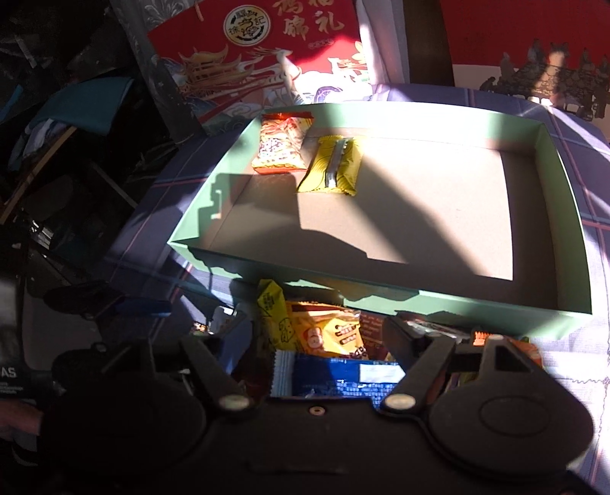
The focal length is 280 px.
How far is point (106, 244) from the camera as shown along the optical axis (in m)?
1.221

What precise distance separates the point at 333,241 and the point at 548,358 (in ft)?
0.752

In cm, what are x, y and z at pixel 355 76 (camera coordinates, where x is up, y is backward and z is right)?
(28.8, -39.3, 6.4)

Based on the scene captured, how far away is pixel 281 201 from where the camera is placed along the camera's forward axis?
1.072ft

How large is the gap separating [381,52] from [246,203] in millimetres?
355

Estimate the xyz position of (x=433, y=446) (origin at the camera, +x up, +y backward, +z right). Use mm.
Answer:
(-37, -42, 23)

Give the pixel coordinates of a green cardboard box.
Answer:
(572, 213)

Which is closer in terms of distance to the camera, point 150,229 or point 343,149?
point 343,149

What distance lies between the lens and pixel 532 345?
15.0 centimetres

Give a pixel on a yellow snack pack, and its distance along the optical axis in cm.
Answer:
(334, 168), 30.0 cm

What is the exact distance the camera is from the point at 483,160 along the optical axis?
0.924 ft

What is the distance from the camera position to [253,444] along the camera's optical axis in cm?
4.4

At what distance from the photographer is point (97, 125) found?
1.557ft

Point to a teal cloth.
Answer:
[88, 110]

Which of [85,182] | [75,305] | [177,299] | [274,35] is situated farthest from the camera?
[85,182]

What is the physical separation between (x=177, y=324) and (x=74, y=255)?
1389 millimetres

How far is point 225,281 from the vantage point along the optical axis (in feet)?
0.941

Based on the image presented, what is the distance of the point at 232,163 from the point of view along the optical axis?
1.089ft

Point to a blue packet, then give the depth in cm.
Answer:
(336, 379), 16.5 cm

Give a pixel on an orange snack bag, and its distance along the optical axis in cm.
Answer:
(282, 143), 32.0 cm

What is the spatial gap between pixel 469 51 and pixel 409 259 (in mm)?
374

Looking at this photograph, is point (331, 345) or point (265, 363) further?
point (265, 363)
